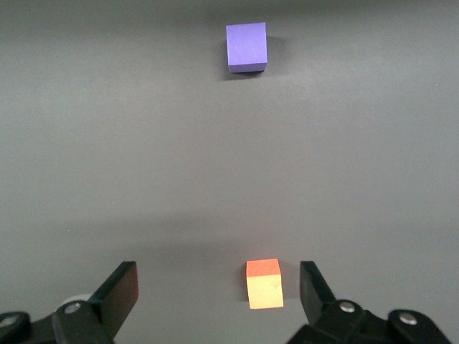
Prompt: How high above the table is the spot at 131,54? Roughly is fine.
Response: 0 millimetres

